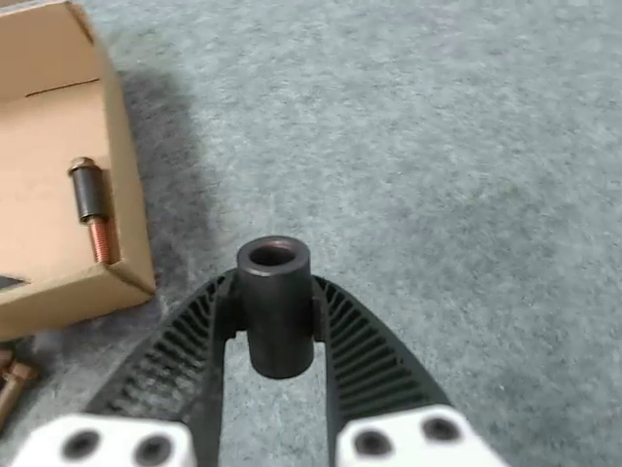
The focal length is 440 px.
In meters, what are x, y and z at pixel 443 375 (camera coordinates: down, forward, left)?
(0.080, 0.242, -0.076)

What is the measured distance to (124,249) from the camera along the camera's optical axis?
8.55 inches

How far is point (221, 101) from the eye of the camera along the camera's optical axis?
0.315m

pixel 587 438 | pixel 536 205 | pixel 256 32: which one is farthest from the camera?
pixel 256 32

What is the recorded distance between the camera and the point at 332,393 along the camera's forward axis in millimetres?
93

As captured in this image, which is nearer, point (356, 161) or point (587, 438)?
point (587, 438)

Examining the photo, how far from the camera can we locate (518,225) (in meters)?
0.270

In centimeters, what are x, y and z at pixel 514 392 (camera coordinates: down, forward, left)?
(8.8, 23.7, -11.2)

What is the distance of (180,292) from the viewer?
0.867 ft

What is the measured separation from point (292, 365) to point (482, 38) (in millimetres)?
290

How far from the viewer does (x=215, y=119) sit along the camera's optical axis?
0.310m

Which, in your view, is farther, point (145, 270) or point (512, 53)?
point (512, 53)

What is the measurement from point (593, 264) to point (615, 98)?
121 millimetres

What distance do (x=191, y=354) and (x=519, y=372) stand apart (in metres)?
0.206

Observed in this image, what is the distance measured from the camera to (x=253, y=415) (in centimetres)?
23.8

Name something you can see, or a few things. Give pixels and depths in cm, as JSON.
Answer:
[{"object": "black sleeve", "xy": [274, 311], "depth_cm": 12.2}]

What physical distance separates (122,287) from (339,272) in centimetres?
12.0

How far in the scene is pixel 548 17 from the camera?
32.2 centimetres
